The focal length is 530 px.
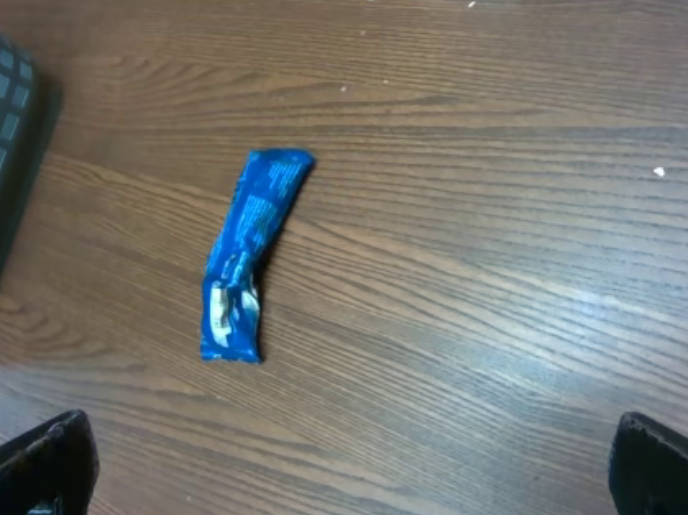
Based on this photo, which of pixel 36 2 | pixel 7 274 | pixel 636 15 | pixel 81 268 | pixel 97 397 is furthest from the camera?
pixel 36 2

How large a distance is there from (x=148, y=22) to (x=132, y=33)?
23 mm

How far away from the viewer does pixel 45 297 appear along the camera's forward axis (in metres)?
0.55

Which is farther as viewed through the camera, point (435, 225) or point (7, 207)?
point (7, 207)

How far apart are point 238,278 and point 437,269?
15.0 cm

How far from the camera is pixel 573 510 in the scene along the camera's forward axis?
1.069 ft

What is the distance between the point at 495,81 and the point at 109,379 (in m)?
0.42

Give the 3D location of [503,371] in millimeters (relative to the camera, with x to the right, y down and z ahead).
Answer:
(107, 76, 357)

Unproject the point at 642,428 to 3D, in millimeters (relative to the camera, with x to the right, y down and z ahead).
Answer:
(48, 28, 85)

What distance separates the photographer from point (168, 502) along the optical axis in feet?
1.45

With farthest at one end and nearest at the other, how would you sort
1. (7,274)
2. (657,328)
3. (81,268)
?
(7,274), (81,268), (657,328)

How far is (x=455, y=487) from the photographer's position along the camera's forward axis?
1.167 ft

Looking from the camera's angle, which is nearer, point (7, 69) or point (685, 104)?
point (685, 104)

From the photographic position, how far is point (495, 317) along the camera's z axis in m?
0.37

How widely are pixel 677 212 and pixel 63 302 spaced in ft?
1.76

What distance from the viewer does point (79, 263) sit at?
53.6 cm

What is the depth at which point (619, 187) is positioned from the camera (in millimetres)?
349

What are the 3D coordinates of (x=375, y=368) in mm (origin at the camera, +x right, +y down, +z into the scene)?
(23, 81, 393)

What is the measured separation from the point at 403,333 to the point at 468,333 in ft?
0.16

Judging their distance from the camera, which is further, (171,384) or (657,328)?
(171,384)

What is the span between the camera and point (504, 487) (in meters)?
0.34

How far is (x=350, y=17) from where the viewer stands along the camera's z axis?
461 mm

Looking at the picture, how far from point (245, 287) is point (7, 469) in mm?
346
